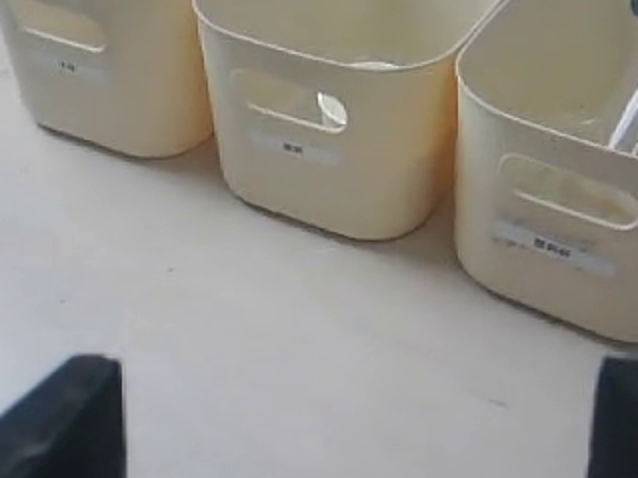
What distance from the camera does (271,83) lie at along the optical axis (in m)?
0.61

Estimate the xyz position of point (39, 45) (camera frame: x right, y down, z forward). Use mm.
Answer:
(-193, -135, 686)

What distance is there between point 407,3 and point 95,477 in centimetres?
70.7

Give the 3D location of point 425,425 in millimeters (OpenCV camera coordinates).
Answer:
(57, 99, 537)

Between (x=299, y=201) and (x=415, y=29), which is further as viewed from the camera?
(x=415, y=29)

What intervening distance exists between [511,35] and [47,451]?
0.56 m

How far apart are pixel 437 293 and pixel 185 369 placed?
0.16m

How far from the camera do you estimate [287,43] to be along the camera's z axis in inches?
28.87

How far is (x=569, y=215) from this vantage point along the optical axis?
529 millimetres

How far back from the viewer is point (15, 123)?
75.6 cm

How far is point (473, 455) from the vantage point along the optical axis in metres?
0.52

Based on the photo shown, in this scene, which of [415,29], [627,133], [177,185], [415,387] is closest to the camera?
[415,387]

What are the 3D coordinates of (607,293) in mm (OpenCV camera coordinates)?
(162, 30, 553)

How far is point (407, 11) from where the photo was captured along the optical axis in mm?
781

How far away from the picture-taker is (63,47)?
674mm

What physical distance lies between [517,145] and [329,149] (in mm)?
127

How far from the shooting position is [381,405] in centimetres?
54.7

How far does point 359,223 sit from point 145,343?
0.15 m

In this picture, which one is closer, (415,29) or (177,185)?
(177,185)

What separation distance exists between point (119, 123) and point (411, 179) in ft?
0.73

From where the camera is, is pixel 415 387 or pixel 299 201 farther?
pixel 299 201

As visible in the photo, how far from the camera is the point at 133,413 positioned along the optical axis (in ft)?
1.80

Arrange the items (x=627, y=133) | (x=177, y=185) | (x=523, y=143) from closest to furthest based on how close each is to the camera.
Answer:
(x=523, y=143), (x=627, y=133), (x=177, y=185)
